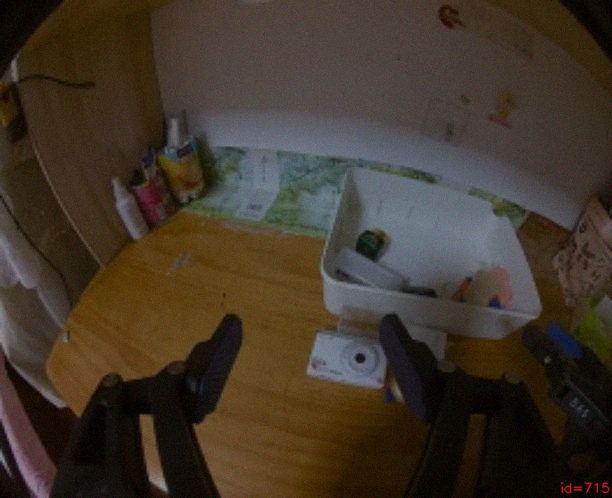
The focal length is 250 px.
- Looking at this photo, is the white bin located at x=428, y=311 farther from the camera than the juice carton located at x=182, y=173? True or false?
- False.
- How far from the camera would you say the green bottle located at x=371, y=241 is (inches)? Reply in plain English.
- Around 13.7 inches.
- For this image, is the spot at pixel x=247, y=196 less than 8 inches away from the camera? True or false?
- False.
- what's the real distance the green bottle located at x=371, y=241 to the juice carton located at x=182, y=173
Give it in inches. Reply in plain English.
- Close to 14.6 inches.
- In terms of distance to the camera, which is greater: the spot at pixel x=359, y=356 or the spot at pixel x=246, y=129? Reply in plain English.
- The spot at pixel x=246, y=129 sits farther back.
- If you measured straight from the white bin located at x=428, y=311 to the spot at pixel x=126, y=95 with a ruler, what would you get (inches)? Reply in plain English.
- Just about 23.4 inches.
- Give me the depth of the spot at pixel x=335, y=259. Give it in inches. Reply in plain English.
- It's 11.8 inches away.
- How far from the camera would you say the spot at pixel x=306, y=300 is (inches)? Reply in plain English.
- The spot at pixel x=306, y=300 sits about 12.9 inches away.
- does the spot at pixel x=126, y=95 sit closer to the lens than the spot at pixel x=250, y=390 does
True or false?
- False.
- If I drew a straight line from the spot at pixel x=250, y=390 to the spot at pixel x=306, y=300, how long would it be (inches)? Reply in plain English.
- It comes to 5.5 inches.
